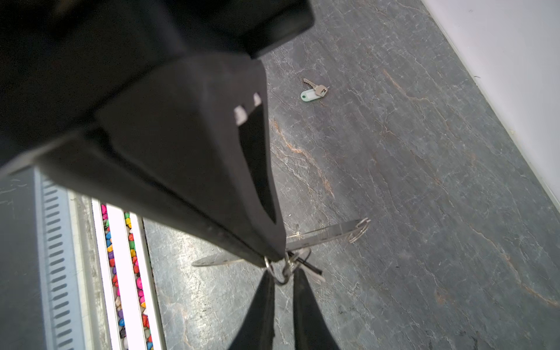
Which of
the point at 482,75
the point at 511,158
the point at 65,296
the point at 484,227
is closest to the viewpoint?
the point at 65,296

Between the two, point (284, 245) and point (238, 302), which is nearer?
point (284, 245)

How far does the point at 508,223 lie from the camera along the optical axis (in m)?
0.356

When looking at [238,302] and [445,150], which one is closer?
[238,302]

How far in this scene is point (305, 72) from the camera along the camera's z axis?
40.1 centimetres

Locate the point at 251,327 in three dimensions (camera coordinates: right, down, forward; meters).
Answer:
(-0.010, 0.047, 0.062)

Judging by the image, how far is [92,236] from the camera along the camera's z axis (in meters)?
0.291

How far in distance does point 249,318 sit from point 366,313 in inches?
12.31

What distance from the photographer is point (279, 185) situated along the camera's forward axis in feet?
1.099

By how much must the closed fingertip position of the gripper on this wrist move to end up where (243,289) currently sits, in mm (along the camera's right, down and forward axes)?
(-57, 118, 196)

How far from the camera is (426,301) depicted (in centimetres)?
30.9

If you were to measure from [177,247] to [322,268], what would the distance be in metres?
0.224

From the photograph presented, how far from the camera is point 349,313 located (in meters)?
0.295

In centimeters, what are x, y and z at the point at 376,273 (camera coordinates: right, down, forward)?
(14.8, 15.7, 31.3)

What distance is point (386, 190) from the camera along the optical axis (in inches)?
13.80

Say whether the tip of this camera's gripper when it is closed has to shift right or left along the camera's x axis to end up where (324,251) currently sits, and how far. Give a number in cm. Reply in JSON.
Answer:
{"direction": "right", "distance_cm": 6.7}

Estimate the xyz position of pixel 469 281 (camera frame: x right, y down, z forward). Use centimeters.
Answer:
(30.6, 17.6, 32.3)

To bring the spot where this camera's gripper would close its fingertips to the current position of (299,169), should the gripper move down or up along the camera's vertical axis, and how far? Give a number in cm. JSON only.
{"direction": "up", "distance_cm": 4.8}

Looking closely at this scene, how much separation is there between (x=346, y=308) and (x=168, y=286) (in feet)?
0.867

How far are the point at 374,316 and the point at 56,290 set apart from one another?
0.454 meters

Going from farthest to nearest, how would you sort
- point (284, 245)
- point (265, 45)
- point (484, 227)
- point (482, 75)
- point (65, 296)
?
1. point (482, 75)
2. point (484, 227)
3. point (65, 296)
4. point (284, 245)
5. point (265, 45)

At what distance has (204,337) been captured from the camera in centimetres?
27.1

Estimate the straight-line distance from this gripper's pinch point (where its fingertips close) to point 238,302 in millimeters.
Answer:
241

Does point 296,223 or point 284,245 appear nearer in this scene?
point 284,245

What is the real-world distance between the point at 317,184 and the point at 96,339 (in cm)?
37.0

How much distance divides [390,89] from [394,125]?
7.6cm

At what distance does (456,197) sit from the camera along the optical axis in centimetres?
36.0
